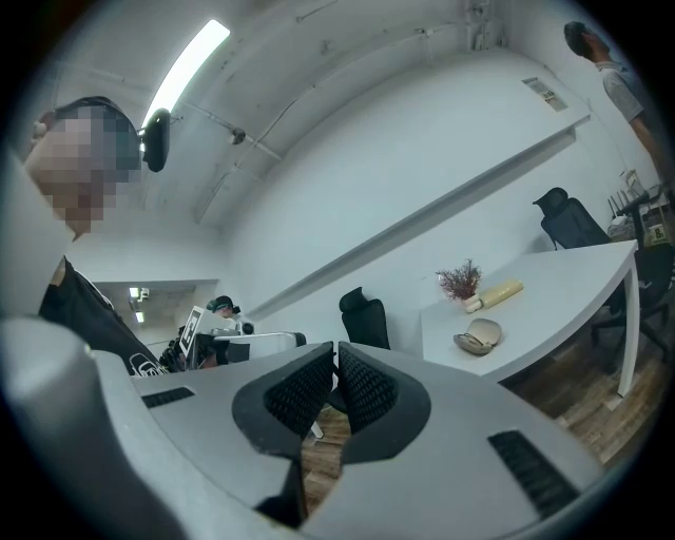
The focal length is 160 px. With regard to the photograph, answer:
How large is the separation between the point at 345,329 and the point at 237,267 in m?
1.77

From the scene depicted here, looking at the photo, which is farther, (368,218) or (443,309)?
(368,218)

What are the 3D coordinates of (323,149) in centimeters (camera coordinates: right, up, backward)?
(-15.6, 127.9, -149.7)

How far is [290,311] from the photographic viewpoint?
6.110ft

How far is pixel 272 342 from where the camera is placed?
14.5 cm

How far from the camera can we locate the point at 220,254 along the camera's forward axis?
2282mm

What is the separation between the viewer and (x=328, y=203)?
1469 mm

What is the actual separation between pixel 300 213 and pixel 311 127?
1129 millimetres

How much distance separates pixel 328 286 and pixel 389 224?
85.1 cm

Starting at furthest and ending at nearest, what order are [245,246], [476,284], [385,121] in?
[245,246] > [385,121] > [476,284]

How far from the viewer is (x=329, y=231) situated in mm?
1465

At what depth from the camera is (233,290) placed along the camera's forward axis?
2187 mm

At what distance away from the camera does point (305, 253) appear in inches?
62.45

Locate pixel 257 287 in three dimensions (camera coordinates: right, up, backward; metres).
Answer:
(-1.029, -0.262, -1.925)

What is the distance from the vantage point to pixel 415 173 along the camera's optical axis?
1.12 meters

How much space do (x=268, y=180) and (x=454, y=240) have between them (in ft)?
7.24

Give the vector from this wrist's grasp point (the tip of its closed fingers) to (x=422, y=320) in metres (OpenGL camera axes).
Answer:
(0.592, -0.313, -0.890)

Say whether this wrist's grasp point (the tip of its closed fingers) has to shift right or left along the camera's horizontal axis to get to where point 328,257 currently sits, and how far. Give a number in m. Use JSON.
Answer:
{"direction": "left", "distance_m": 0.078}

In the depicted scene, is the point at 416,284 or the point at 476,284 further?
the point at 416,284

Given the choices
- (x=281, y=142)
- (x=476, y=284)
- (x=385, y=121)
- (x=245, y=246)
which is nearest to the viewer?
(x=476, y=284)

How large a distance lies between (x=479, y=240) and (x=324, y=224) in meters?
1.37

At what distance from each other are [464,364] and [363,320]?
982 mm

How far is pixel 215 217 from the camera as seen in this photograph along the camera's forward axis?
2.19 metres

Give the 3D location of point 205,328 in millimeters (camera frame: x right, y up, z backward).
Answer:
(-174, -81, -166)

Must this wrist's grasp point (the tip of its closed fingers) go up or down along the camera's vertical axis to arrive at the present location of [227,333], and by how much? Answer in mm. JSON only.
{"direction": "down", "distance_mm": 35}

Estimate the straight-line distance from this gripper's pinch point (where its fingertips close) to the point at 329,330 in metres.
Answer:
1.65

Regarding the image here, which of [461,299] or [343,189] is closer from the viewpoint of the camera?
[461,299]
